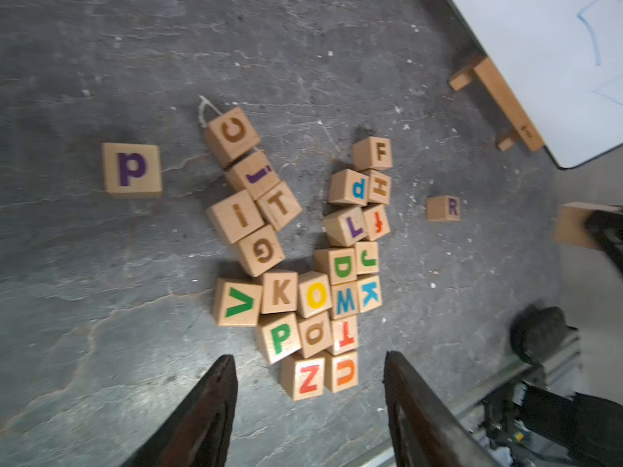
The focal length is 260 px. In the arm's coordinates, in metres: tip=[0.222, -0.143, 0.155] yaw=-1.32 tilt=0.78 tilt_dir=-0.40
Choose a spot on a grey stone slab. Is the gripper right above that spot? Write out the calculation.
Grey stone slab: at (81, 337)
Spot straight below the gripper: (230, 314)
Error right in the picture ≈ -0.088 m
Error up in the picture ≈ -0.010 m
Picture right, in the arm's axes = (cos(yaw), sin(yaw)) = (cos(-1.32), sin(-1.32)) = (0.248, -0.969)
Picture up, in the arm's axes = (-sin(yaw), cos(yaw)) = (0.969, 0.248)
Move = error right × picture right + error up × picture up = -0.088 × (0.248, -0.969) + (-0.010) × (0.969, 0.248) = (-0.032, 0.083) m
New position = tip + move = (0.222, -0.143) + (-0.032, 0.083) = (0.190, -0.060) m
Length of the move = √((-0.032)² + 0.083²) = 0.089 m
Lined up (within 0.02 m)? 0.089 ≥ 0.02, so no
